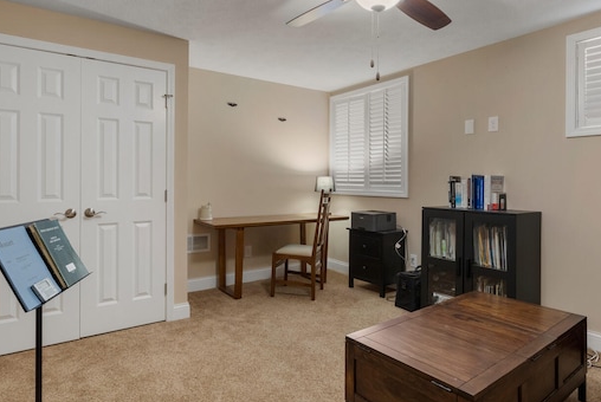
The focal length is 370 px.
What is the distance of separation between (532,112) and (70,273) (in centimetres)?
334

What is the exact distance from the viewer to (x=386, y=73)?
4156mm

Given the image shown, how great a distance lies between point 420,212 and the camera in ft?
12.9

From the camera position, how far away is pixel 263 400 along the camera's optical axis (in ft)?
6.72

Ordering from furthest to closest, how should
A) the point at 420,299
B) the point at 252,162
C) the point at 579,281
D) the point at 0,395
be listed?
the point at 252,162, the point at 420,299, the point at 579,281, the point at 0,395

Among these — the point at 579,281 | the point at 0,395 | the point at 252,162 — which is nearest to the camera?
the point at 0,395

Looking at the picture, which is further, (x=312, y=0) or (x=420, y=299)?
(x=420, y=299)

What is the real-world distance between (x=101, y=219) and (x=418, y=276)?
2.79 m

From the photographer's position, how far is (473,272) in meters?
3.07

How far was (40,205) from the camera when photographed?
2615 millimetres

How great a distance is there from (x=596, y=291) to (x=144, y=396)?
3079 millimetres

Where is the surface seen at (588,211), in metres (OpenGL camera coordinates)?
(2.08, -0.07, -2.73)

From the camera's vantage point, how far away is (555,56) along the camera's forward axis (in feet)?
9.40

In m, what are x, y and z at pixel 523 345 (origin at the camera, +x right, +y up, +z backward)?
(0.98, -0.63, -1.66)

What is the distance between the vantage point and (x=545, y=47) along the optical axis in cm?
291

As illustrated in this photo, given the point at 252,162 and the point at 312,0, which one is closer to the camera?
the point at 312,0

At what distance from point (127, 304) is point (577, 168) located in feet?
11.8

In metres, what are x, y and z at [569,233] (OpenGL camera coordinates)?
(2.02, -0.24, -2.83)

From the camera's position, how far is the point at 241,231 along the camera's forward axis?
11.9 feet

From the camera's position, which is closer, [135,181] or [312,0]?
[312,0]

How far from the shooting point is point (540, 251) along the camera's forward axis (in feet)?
9.84

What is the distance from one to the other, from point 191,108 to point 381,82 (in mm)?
2155

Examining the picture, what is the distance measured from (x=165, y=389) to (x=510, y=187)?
3.00m
